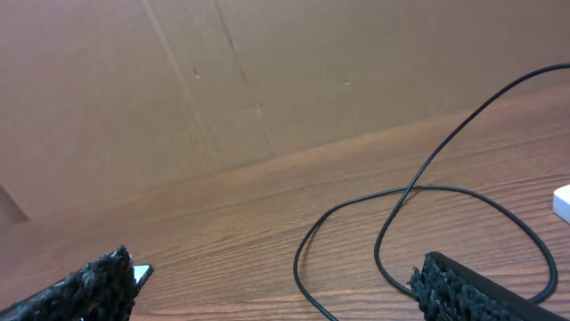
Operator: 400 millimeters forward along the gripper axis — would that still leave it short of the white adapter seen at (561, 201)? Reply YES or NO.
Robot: NO
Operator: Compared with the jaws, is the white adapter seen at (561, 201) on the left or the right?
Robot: Right
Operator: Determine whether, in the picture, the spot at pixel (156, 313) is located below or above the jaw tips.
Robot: Below
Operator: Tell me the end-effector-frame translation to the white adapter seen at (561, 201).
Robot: Right by 270 millimeters, down by 82 millimeters and forward by 167 millimeters
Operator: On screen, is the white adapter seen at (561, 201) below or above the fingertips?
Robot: Above
